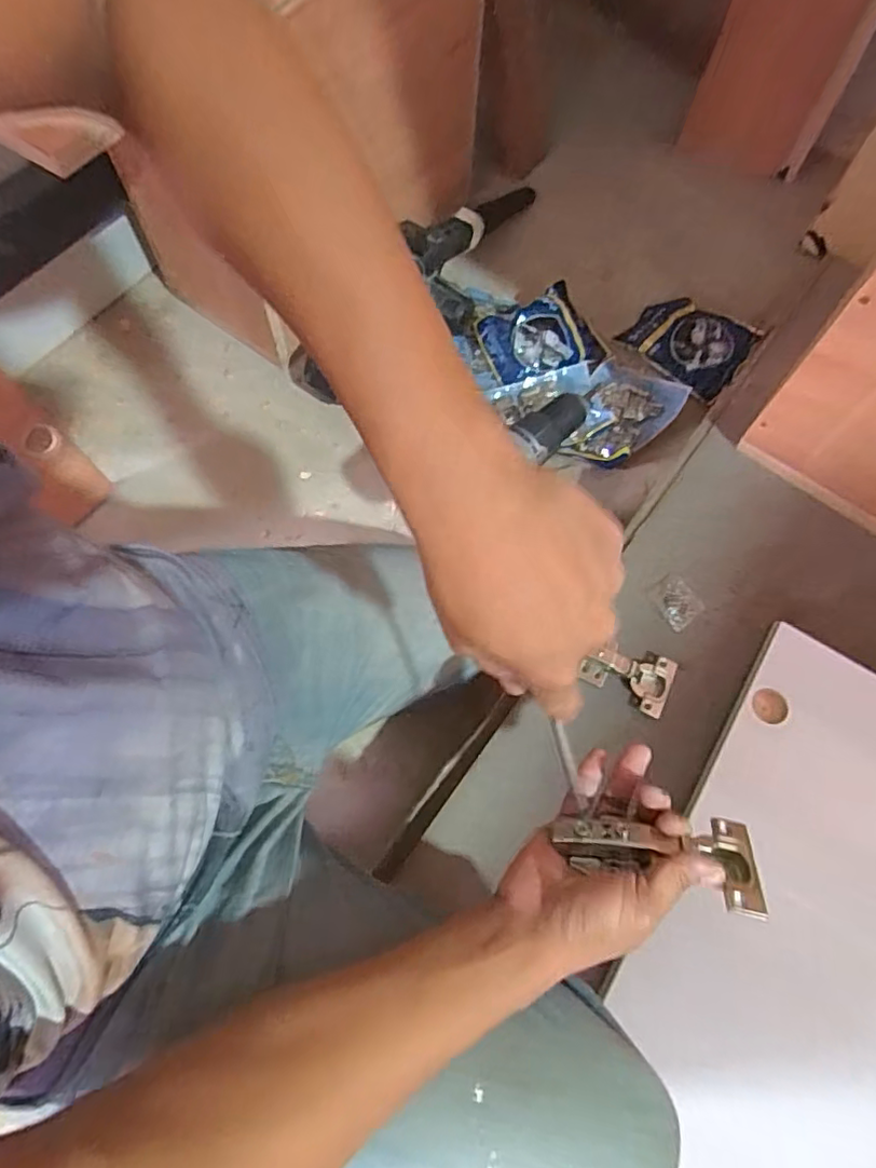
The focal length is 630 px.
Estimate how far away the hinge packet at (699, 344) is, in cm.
89.6
